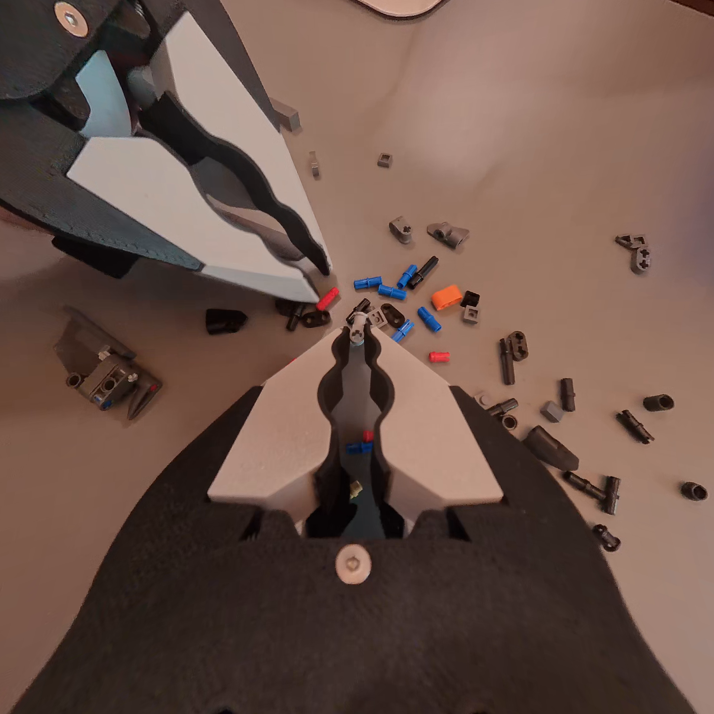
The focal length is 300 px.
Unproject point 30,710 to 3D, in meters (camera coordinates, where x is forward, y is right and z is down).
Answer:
(0.039, -0.042, 0.045)

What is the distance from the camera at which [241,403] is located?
87 millimetres

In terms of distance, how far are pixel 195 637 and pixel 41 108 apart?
0.416 ft

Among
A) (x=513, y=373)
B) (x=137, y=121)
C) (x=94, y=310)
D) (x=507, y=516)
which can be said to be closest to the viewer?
(x=507, y=516)

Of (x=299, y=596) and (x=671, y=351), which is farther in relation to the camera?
(x=671, y=351)

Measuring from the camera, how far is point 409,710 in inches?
1.43

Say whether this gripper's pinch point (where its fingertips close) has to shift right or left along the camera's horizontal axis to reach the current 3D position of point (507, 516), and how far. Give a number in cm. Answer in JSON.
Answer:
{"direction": "right", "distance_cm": 3.0}

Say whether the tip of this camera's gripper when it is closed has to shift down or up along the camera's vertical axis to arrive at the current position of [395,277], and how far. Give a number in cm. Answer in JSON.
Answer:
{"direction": "up", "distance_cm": 3.1}

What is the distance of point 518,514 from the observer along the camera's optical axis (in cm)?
6.1

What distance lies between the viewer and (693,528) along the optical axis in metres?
0.131

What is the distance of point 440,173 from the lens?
0.191 meters

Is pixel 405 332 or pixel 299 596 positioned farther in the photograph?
pixel 405 332

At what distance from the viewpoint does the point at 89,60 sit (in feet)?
0.298

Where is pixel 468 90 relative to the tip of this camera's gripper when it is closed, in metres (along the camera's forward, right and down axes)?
(0.058, 0.078, -0.173)

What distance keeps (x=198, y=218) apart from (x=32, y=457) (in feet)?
0.494

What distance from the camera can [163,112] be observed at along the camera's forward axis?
0.331ft

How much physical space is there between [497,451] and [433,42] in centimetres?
30.1

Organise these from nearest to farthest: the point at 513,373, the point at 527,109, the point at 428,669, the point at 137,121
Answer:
the point at 428,669
the point at 137,121
the point at 513,373
the point at 527,109

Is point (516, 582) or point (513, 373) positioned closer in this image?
point (516, 582)

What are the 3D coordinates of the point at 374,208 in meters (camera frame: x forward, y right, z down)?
(0.185, 0.011, -0.092)

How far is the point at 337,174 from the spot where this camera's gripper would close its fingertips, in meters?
0.112

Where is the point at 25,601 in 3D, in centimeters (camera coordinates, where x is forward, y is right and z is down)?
(13.1, -14.6, 10.7)

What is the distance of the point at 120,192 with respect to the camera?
0.292 ft

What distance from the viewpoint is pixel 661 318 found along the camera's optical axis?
15.9cm

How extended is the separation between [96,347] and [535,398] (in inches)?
8.93

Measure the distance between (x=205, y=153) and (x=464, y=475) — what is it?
0.142 m
